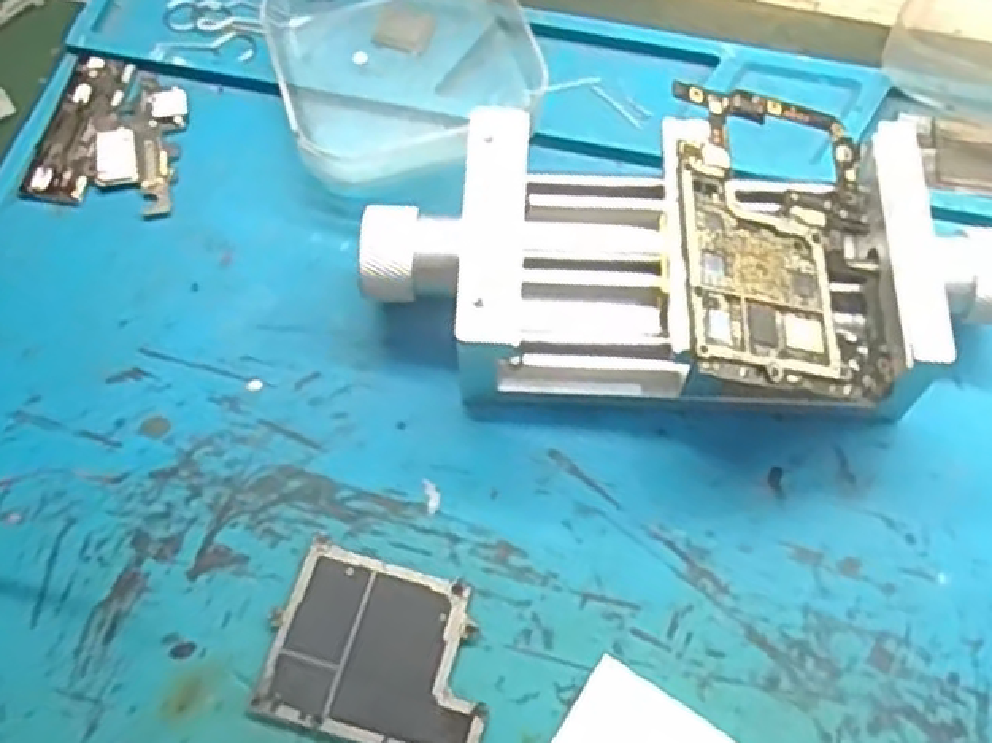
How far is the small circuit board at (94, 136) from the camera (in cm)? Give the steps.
Endpoints: (103, 56), (75, 205)
Actual size ~ 3.8 cm
Size in the image = sqrt((103 - 75)**2 + (205 - 56)**2) = 152 px
Focal length ~ 1030 px
Distance from the camera = focal length * actual size / size in the image = 1030 * 3.8 / 152 = 25.8 cm
